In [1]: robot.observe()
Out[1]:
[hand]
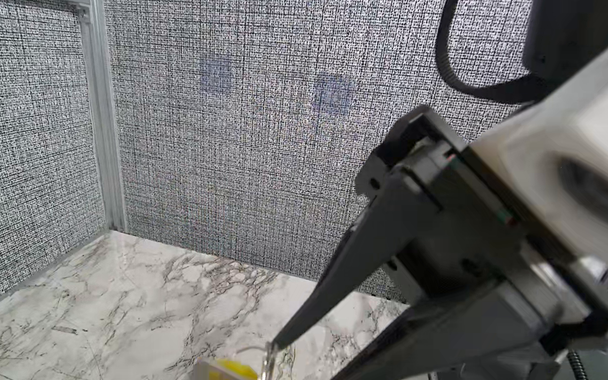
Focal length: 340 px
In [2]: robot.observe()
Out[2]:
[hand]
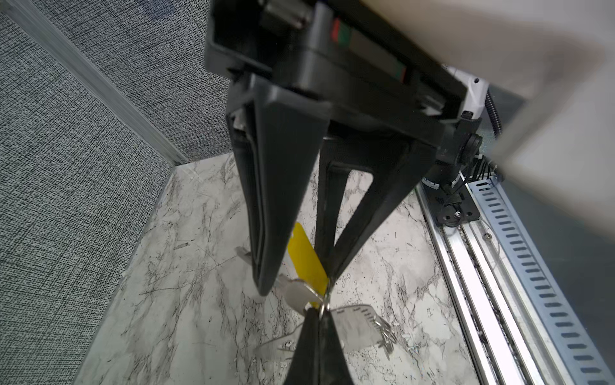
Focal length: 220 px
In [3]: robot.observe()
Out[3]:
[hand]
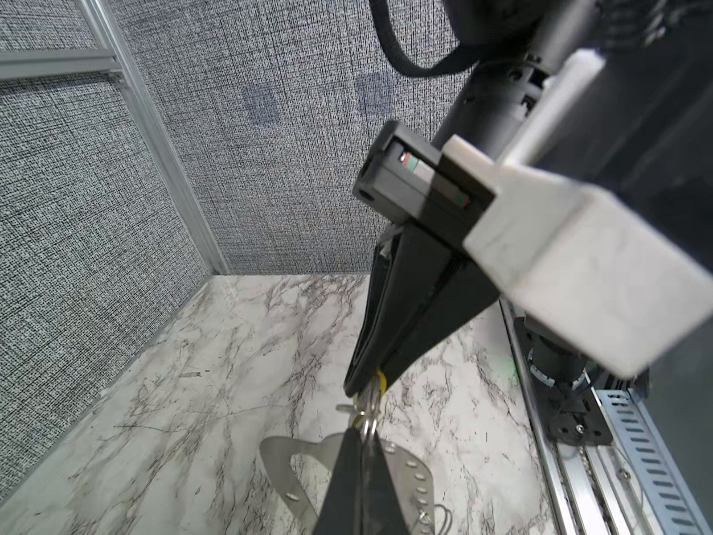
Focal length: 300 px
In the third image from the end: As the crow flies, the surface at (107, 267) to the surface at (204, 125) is 34.3cm.
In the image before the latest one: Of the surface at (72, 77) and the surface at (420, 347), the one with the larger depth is the surface at (72, 77).
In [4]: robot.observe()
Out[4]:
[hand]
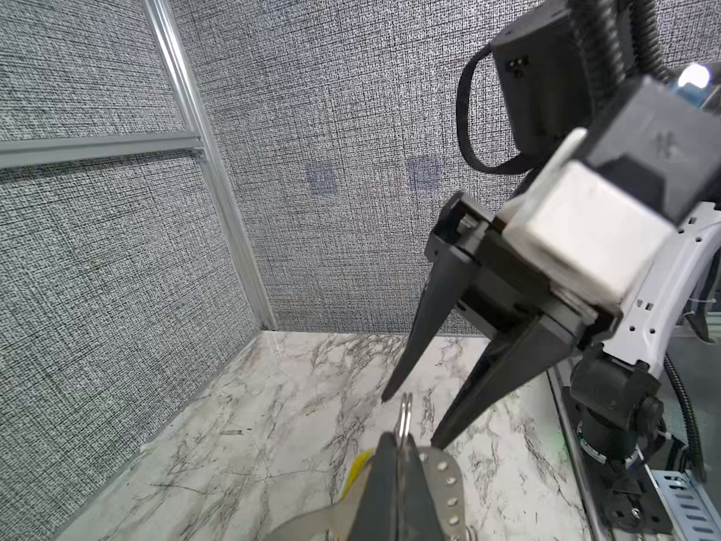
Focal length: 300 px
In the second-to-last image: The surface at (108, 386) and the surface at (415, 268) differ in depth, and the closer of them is the surface at (415, 268).
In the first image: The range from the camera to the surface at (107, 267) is 62.0cm.
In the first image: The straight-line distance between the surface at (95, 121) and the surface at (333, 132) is 53.2cm.
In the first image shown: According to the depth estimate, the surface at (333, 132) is 67.0cm from the camera.
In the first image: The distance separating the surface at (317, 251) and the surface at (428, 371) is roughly 63.4cm.
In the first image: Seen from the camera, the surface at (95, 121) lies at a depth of 72.0cm.
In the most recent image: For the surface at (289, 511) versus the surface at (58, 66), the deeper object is the surface at (58, 66).
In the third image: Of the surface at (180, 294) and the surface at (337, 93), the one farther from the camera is the surface at (180, 294).
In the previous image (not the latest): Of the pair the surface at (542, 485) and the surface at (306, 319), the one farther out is the surface at (306, 319).
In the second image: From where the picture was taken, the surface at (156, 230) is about 58.4cm away.
